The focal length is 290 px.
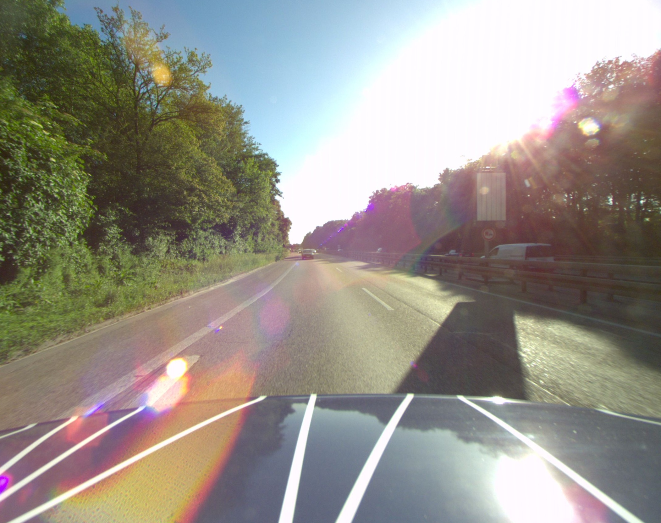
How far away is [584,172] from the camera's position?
24.0 meters

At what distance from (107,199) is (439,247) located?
43602mm

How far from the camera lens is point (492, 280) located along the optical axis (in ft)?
34.3

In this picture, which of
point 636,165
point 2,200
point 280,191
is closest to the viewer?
point 2,200

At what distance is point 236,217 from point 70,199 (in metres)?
19.7

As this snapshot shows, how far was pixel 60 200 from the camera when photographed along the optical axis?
8.14m

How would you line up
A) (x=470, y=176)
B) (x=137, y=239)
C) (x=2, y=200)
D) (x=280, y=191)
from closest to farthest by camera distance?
(x=2, y=200)
(x=137, y=239)
(x=280, y=191)
(x=470, y=176)

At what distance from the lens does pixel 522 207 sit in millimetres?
27617

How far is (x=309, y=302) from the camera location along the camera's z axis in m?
8.93

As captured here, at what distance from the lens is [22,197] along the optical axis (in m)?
7.54

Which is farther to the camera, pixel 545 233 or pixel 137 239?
pixel 545 233

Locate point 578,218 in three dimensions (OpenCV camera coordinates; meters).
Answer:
(20.89, -3.64, 25.43)

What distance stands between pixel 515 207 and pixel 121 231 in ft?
109

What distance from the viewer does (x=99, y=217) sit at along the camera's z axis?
11019mm

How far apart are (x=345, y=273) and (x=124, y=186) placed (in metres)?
12.8

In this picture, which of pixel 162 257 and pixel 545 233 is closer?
pixel 162 257

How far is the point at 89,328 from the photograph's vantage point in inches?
233

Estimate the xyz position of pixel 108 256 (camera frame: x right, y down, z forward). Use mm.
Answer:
(-9206, -202, 11320)

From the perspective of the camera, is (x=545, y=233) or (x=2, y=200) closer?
(x=2, y=200)

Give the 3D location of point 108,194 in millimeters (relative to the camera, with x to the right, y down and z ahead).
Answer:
(-10009, -3021, 12179)

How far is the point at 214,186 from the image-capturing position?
15790mm

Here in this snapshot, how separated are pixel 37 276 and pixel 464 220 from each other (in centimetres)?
3893

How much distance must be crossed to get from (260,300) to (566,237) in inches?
1139
